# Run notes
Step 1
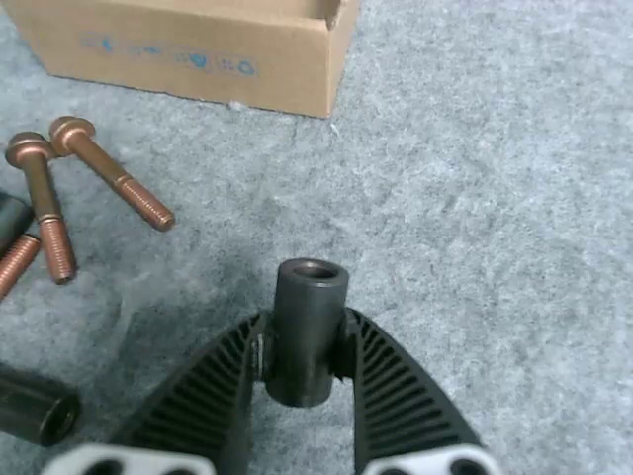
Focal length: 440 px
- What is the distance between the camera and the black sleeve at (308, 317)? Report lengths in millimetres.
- 114 millimeters.
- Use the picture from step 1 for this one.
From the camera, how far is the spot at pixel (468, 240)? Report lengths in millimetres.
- 188 millimeters.
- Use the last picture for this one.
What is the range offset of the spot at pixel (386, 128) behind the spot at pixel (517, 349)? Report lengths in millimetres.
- 51 millimeters.
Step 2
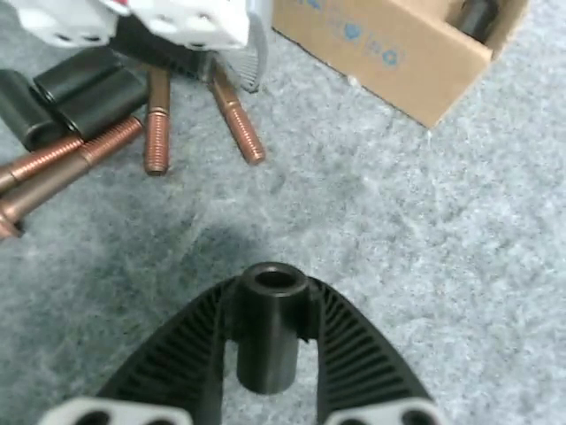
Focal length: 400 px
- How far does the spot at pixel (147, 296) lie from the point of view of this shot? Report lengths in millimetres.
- 153 millimeters.
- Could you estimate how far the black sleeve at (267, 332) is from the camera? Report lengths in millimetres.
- 110 millimeters.
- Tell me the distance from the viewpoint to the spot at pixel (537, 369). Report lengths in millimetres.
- 167 millimeters.
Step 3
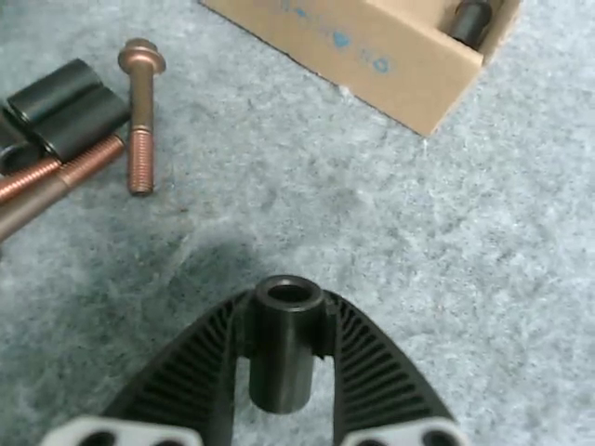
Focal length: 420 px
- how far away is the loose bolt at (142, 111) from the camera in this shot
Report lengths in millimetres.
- 183 millimeters.
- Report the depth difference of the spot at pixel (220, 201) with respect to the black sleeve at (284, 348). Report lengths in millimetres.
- 69 millimeters.
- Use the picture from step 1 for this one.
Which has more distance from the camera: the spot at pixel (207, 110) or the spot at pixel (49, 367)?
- The spot at pixel (207, 110).
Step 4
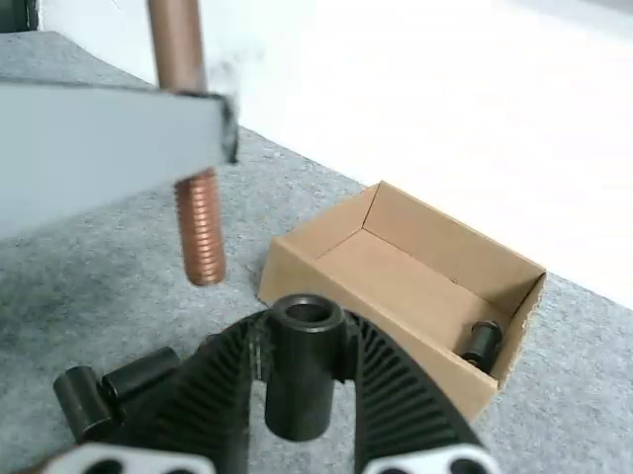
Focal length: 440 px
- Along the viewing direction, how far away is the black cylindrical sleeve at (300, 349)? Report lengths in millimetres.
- 108 millimeters.
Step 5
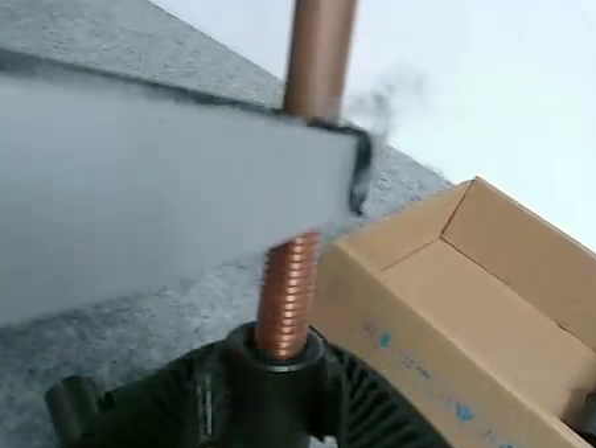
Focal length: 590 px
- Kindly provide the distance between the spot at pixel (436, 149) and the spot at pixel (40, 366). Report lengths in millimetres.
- 348 millimeters.
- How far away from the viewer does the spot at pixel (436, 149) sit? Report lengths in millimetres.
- 483 millimeters.
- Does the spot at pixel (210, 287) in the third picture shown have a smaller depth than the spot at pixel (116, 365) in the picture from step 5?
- Yep.
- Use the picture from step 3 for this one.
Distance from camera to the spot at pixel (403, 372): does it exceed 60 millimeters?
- Yep.
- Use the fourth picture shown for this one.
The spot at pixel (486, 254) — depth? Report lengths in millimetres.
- 351 millimeters.
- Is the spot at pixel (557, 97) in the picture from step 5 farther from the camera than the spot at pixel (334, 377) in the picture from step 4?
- Yep.
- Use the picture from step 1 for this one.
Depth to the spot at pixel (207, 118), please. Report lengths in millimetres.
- 221 millimeters.
